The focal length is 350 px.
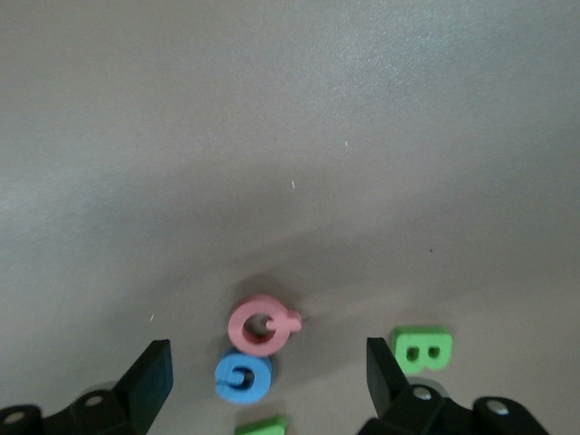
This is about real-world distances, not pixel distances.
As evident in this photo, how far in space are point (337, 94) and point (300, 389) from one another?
0.164 metres

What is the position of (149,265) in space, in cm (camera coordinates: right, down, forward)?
(-7.6, 2.4, 18.5)

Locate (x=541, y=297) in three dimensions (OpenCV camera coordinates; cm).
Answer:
(14.0, 4.4, 19.5)

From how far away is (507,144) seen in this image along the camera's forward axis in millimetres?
175

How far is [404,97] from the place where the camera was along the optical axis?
0.168 m

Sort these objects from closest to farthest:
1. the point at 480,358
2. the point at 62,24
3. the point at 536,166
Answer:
the point at 62,24
the point at 536,166
the point at 480,358

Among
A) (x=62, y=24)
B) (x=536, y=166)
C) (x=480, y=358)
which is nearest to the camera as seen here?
(x=62, y=24)

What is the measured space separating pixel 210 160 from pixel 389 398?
12.8cm

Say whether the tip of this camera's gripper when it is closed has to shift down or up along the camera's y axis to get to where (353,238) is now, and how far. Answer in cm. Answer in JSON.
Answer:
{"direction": "up", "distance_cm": 4.9}

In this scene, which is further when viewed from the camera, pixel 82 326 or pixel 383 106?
pixel 82 326

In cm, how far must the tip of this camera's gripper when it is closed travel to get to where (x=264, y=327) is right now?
3.1

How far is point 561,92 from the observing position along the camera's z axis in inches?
6.69

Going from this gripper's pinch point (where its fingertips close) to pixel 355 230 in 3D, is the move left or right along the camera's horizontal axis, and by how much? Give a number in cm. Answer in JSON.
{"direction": "right", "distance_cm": 4.4}

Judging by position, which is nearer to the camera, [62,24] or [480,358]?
[62,24]

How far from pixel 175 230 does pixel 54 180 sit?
64mm

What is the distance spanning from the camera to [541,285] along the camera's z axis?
19.3cm

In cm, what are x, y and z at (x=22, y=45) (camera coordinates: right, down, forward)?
(-12.3, -7.9, 15.9)

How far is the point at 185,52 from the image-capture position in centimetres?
16.1

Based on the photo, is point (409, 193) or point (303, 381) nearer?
point (409, 193)

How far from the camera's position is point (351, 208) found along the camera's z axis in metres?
0.180

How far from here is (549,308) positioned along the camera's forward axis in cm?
19.6

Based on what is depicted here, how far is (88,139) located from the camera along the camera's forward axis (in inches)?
6.66

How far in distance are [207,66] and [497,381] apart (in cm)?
23.7

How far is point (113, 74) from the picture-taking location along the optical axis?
6.41 inches

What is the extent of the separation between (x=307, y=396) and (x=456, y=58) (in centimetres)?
19.8

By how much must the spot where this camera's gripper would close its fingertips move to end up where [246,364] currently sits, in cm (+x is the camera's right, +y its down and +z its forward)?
(-1.4, 2.0, 2.8)

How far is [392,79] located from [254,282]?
0.124 m
